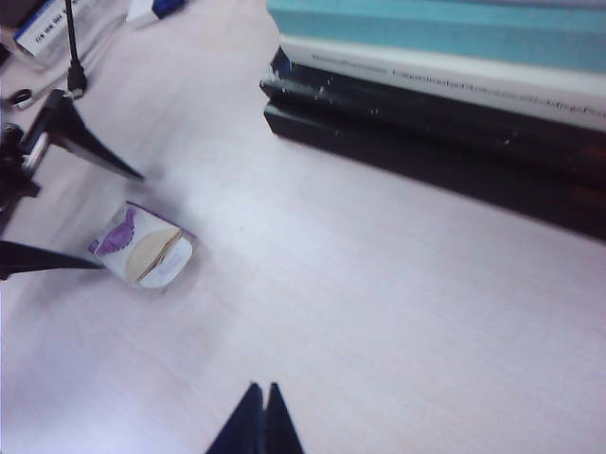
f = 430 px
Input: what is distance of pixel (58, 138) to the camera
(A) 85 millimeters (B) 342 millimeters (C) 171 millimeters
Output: B
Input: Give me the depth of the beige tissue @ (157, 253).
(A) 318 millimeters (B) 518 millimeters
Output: A
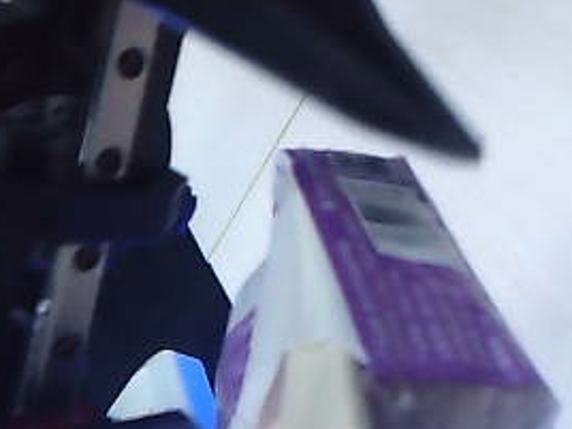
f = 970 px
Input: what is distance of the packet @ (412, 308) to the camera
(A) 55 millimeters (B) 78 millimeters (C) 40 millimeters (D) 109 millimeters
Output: D
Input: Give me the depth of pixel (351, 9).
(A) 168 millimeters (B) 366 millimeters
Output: A
